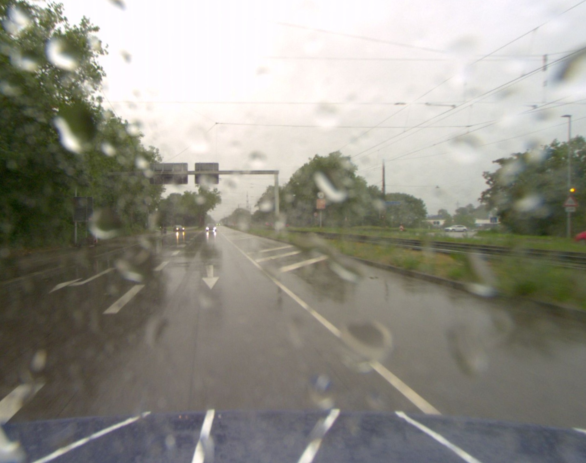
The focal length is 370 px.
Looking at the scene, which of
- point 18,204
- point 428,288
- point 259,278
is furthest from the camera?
point 18,204

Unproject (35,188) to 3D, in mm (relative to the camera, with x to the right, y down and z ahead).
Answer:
(-12664, -2098, 15688)

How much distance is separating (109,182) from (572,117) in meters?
38.7

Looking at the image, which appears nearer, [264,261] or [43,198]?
[264,261]

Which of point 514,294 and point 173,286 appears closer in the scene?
point 514,294

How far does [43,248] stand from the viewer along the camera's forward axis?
1725 cm

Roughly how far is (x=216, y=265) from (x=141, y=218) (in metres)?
43.7

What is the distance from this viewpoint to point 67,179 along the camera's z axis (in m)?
15.0

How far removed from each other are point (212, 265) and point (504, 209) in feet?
162

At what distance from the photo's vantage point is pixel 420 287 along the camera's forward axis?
32.6 ft

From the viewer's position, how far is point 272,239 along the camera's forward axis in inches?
1223

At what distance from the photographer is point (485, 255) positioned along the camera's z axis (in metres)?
17.6

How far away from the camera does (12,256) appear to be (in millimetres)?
14242

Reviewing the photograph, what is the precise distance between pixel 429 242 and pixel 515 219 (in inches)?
1379

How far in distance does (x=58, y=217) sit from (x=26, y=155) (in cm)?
895

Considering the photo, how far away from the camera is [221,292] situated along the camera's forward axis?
8.76m

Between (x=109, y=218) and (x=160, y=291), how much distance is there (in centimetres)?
2631

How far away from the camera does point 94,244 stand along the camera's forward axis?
2210 centimetres

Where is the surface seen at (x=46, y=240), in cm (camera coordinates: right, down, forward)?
(-1504, 53, 1968)

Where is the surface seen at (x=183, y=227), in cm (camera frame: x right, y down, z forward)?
(-2367, -78, 7467)

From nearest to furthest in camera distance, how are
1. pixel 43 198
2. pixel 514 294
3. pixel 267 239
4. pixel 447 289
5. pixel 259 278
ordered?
1. pixel 514 294
2. pixel 447 289
3. pixel 259 278
4. pixel 43 198
5. pixel 267 239

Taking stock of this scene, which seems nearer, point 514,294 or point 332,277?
point 514,294

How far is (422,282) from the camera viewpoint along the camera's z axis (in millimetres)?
9907
